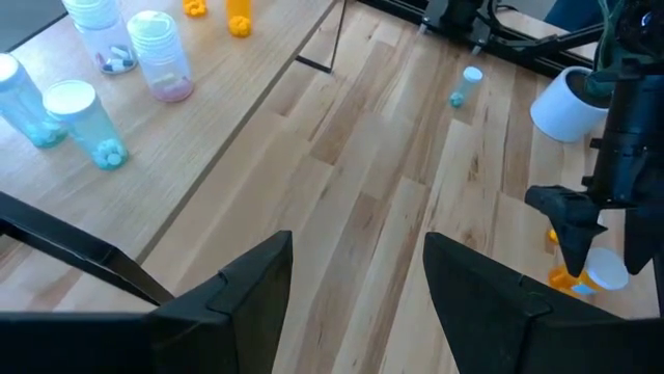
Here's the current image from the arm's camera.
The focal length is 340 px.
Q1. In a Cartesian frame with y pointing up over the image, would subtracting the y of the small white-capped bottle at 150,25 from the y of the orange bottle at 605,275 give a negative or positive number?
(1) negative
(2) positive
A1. (1) negative

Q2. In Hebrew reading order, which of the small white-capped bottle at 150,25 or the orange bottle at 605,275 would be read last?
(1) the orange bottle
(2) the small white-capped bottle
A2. (2) the small white-capped bottle

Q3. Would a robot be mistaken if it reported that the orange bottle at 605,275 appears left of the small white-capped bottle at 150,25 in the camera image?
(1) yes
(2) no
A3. (1) yes

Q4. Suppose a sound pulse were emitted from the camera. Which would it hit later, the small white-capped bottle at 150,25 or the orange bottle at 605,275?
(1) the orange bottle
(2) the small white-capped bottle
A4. (1) the orange bottle

